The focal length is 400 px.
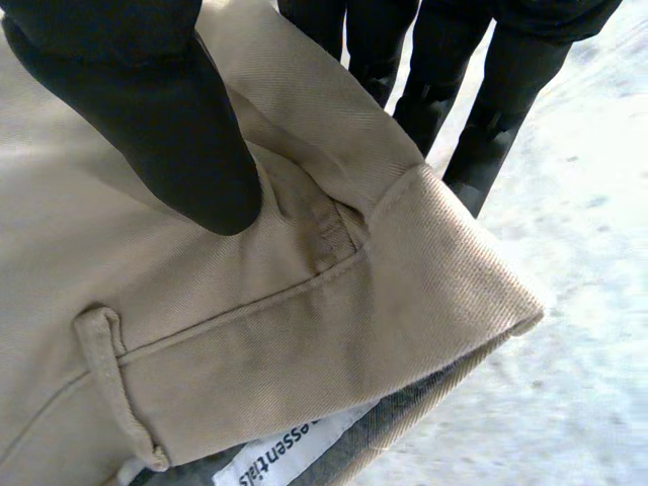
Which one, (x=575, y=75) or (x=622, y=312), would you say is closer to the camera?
(x=622, y=312)

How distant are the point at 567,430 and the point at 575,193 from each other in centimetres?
37.1

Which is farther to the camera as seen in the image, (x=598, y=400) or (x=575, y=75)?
(x=575, y=75)

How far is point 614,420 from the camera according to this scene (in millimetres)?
564

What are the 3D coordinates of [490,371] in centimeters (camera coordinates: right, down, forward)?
(26.2, 20.3, 61.2)

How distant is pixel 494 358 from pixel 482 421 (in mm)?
95

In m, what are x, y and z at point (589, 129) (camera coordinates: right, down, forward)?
(0.466, -0.192, 0.685)

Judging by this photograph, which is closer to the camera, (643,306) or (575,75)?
(643,306)

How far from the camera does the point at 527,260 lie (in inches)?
25.55

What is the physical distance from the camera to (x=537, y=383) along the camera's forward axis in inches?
23.41

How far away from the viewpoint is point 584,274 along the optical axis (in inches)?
24.56

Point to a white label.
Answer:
[290,456]

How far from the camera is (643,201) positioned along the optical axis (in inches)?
25.08

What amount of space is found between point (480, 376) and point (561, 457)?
0.484ft

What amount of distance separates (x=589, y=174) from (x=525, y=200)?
0.372 ft

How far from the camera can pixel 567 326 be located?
0.61 metres

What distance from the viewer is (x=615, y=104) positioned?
686 mm

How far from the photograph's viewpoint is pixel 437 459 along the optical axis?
59.2cm
